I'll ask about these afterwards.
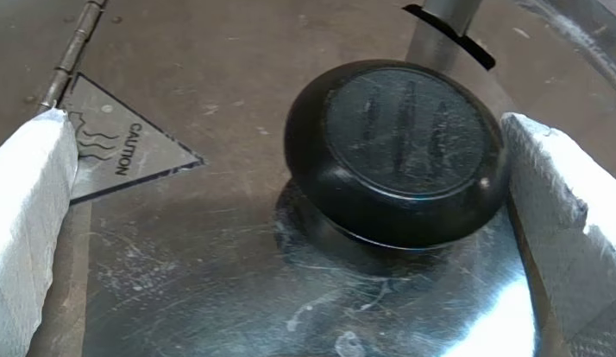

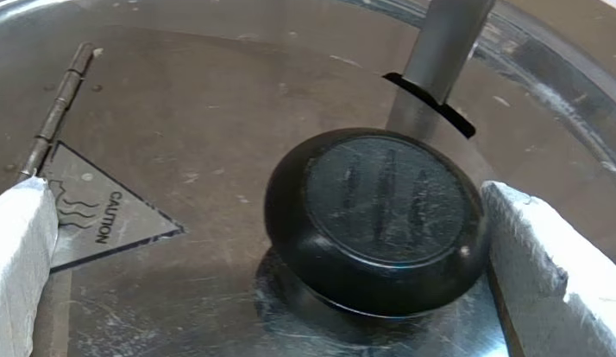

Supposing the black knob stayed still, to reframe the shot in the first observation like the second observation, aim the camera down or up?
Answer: up
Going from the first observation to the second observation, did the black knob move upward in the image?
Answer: no
